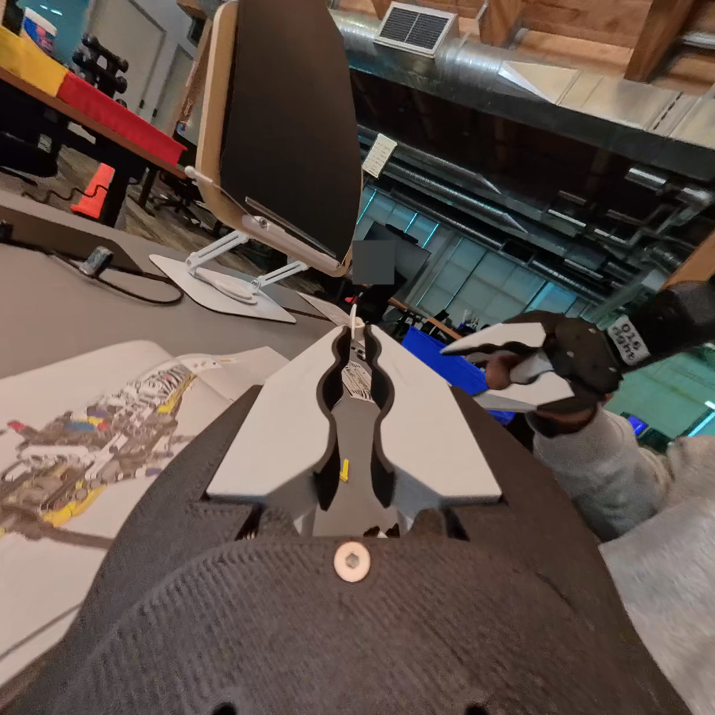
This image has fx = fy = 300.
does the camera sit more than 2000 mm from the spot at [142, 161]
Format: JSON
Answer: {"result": false}
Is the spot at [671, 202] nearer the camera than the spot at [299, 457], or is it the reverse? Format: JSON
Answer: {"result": "spot at [299, 457]"}
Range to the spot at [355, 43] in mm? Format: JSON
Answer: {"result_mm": 2977}
